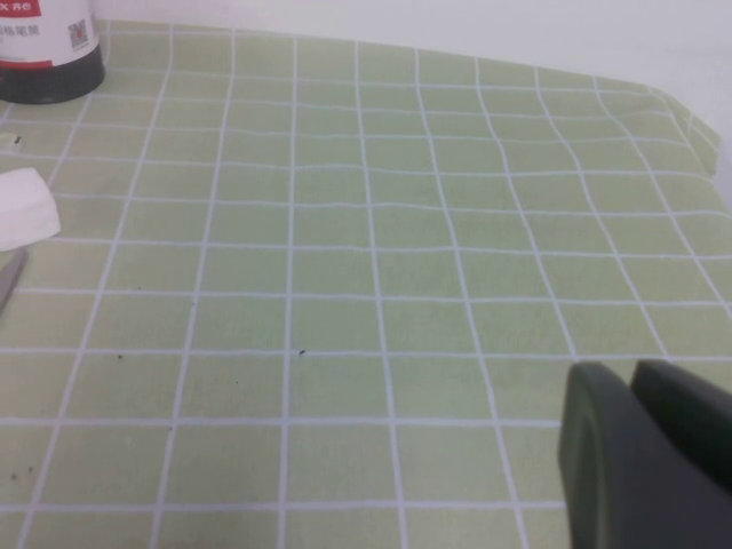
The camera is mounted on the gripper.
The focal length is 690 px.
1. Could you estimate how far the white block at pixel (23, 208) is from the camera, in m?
roughly 0.303 meters
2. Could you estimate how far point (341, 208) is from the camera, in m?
roughly 0.345 meters
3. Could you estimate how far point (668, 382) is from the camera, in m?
roughly 0.106 meters
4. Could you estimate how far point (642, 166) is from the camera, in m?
roughly 0.401 meters
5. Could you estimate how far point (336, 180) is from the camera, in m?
roughly 0.363 meters
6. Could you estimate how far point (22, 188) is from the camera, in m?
roughly 0.308 meters
